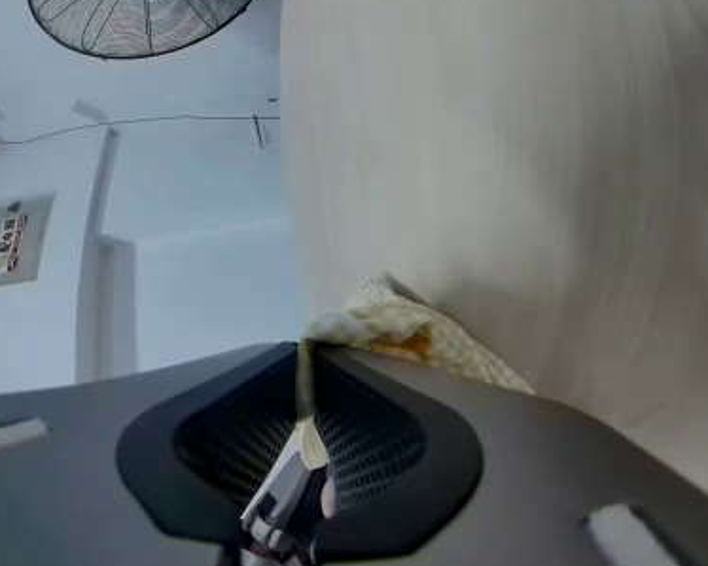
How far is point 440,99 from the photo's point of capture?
0.403 ft

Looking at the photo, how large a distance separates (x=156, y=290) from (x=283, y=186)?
2.278 ft

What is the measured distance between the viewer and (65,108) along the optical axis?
80.5cm

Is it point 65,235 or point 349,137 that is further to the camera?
point 65,235

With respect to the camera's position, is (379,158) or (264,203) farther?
(264,203)

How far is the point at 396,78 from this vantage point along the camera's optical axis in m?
0.144

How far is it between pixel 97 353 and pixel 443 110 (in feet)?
4.011

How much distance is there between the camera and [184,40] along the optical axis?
47.6cm

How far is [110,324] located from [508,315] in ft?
3.982

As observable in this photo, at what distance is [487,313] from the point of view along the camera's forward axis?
14.6cm

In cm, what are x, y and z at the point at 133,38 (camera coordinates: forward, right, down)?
(42.8, -57.5, -60.8)

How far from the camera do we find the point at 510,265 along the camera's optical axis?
0.124 m

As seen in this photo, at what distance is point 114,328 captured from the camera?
86.4cm

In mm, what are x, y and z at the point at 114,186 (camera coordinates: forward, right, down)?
(949, -1055, -370)

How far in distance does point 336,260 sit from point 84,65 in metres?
1.522

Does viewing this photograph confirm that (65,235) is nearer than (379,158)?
No

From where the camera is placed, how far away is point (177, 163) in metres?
1.066
